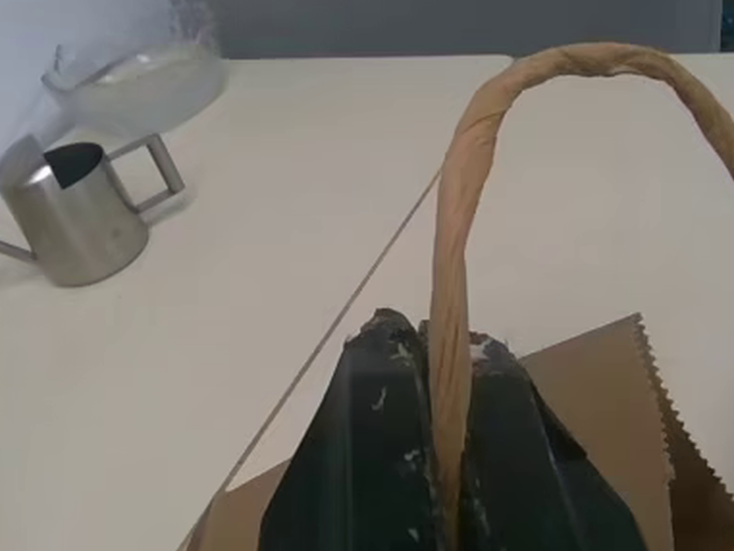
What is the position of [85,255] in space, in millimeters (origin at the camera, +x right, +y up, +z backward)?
(-172, 12, -466)

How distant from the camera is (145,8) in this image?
0.793 meters

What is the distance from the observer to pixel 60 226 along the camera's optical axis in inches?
17.76

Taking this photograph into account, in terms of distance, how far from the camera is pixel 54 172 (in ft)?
1.499

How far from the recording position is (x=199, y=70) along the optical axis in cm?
66.9

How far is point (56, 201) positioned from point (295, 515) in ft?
1.385

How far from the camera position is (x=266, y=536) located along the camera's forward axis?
0.066 meters

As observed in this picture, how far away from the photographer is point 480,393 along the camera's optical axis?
73mm

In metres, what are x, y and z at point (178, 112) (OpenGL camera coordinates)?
(-0.161, 0.139, -0.652)

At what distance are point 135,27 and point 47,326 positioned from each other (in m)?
0.426

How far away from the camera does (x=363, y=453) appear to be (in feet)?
0.215

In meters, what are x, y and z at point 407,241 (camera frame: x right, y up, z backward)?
(0.023, 0.019, -0.435)

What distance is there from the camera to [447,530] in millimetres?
64

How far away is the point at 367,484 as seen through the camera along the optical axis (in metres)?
0.063
